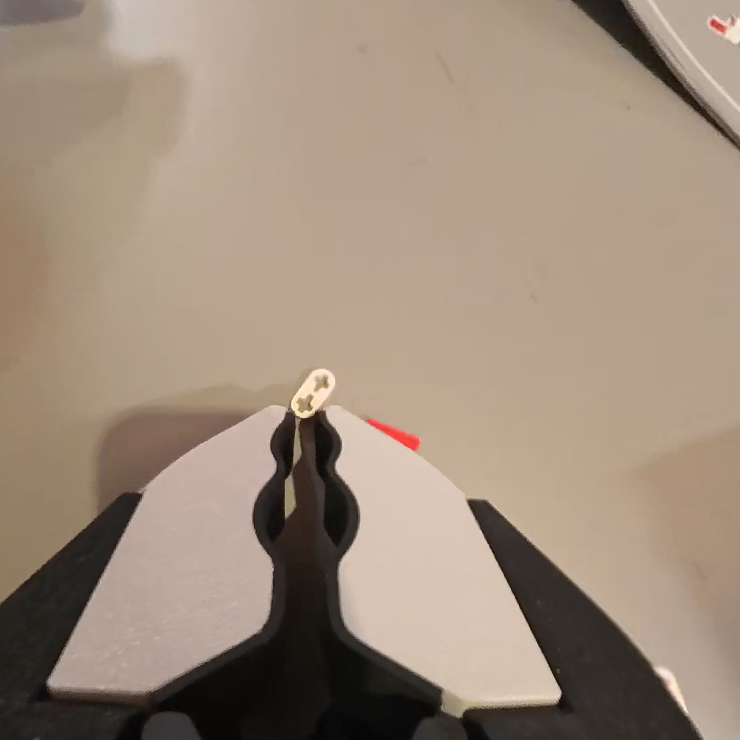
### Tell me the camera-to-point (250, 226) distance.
162 mm.

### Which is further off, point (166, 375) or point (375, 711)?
Point (166, 375).

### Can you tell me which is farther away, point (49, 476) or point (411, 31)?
Point (411, 31).

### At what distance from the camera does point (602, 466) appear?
155 mm.

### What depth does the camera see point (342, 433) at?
114 mm.

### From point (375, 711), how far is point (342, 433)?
58 mm.

